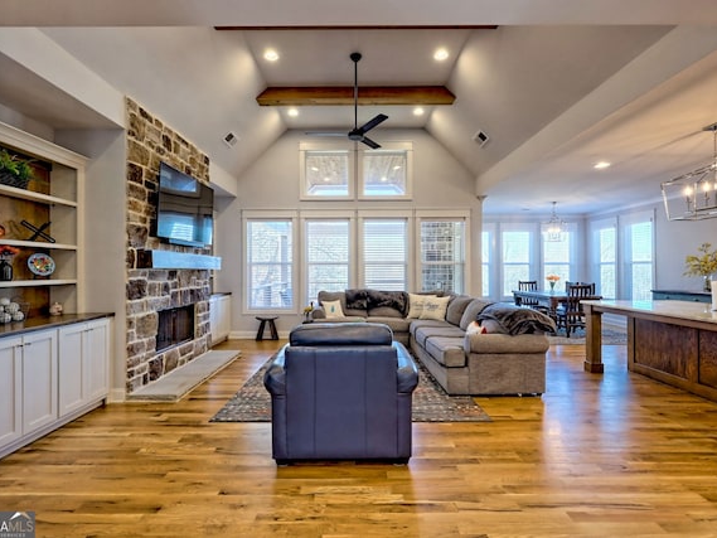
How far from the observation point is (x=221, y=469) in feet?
8.71

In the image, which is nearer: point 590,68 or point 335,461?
point 335,461

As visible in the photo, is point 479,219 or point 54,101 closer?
point 54,101

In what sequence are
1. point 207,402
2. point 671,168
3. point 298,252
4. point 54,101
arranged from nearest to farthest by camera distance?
point 54,101 → point 207,402 → point 671,168 → point 298,252

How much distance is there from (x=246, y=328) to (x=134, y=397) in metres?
3.72

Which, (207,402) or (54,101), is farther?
(207,402)

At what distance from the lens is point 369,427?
2.67 m

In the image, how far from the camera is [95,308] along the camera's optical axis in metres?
3.99

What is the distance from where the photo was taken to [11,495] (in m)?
2.34

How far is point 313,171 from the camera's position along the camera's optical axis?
7870 millimetres

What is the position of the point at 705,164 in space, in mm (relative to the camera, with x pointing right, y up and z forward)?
(4567, 1378, 5467)

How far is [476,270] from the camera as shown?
7.80 meters

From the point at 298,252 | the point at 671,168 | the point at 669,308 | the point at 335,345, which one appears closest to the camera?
the point at 335,345

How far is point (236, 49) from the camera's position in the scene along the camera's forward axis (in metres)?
4.72

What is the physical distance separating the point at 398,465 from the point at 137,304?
10.0 ft

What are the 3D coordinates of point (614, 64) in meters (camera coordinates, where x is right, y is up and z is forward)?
(2.17, 1.73, 3.51)

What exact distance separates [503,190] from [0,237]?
6.85m

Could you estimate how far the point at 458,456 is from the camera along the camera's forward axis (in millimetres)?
2829

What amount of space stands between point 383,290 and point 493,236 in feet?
14.7

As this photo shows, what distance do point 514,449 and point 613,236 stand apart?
842 cm

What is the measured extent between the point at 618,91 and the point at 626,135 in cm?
87

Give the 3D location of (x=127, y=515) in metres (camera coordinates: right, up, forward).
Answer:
(-1.21, -1.29, 2.16)

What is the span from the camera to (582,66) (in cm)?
375
